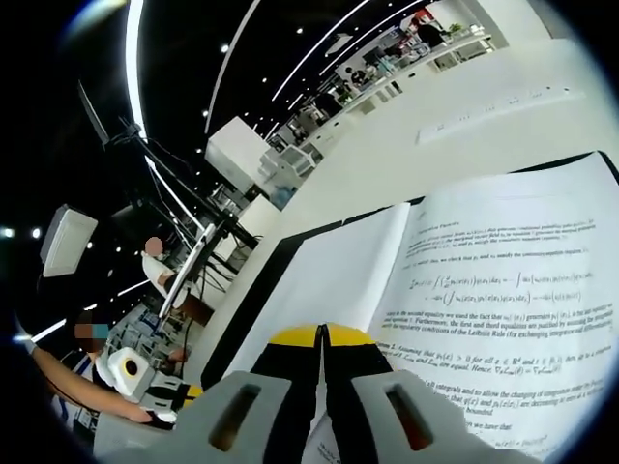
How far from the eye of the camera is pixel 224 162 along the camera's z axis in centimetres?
398.2

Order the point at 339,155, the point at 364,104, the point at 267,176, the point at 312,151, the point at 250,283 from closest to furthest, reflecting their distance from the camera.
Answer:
the point at 250,283
the point at 339,155
the point at 364,104
the point at 312,151
the point at 267,176

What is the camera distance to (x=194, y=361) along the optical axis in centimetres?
32.8

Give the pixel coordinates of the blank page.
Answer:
(319, 280)

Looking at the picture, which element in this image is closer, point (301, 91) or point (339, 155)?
point (339, 155)

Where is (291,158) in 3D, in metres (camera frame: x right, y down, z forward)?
(-0.419, -1.253, 3.086)

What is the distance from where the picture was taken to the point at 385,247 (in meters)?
0.15

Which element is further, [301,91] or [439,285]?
[301,91]

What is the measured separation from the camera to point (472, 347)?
0.186ft

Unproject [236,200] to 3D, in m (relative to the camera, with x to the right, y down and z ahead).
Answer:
(-1.975, -0.868, 4.638)

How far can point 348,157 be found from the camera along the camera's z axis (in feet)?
1.53

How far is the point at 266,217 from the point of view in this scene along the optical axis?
1937 mm

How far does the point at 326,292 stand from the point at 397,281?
0.07 metres

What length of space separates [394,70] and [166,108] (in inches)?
139.07

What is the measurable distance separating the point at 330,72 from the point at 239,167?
3.51 meters

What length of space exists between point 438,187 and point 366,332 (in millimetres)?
140

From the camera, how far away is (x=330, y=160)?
1.967ft

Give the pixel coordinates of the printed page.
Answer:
(503, 280)

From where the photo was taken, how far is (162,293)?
5.481 feet
